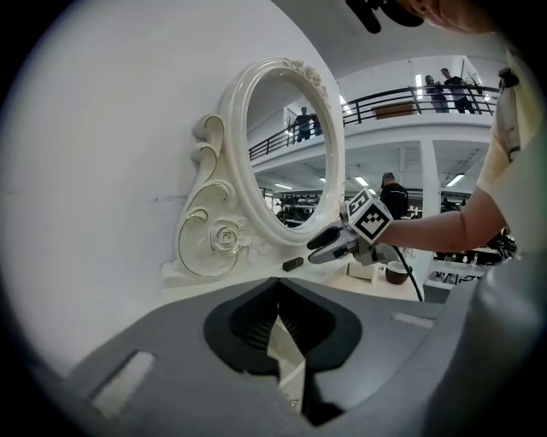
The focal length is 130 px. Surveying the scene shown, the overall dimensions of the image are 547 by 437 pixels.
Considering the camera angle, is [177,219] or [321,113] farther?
[321,113]

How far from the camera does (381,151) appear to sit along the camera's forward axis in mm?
2077

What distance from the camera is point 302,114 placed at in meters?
3.47

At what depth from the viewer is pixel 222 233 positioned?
22.3 cm

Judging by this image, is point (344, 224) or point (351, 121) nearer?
point (344, 224)

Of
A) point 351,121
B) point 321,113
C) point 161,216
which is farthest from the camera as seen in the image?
point 351,121

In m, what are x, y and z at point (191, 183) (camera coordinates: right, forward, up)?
(-0.165, 0.223, 0.062)

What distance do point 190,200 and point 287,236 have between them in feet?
0.81

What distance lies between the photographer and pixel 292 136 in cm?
373.0

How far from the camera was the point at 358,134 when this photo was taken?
2.05 m

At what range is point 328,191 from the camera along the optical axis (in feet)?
1.79

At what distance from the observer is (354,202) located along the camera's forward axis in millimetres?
250

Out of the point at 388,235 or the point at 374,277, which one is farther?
the point at 374,277

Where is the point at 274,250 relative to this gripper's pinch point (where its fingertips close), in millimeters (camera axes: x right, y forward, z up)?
(-9, 227, -40)

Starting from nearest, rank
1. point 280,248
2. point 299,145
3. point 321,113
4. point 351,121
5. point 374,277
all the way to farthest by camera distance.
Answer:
point 280,248, point 374,277, point 321,113, point 351,121, point 299,145

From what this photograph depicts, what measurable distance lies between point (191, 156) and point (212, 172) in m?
0.06

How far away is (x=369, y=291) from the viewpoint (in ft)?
1.12

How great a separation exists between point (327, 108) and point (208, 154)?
1.852 feet

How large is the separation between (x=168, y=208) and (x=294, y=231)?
1.023 ft

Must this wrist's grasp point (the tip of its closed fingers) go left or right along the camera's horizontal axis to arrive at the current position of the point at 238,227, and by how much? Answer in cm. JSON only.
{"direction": "left", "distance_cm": 8.3}

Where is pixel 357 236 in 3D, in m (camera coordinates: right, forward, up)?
(0.163, 0.229, -0.043)

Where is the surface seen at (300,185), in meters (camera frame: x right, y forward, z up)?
(0.819, 4.102, 0.976)

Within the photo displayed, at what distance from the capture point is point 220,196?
0.748 ft

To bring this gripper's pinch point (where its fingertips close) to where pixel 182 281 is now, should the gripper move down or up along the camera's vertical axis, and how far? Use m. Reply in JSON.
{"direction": "down", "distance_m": 0.066}

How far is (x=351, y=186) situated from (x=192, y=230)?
4.94 m

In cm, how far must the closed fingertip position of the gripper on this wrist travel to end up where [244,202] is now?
18.0

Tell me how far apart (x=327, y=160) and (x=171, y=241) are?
65.7 cm
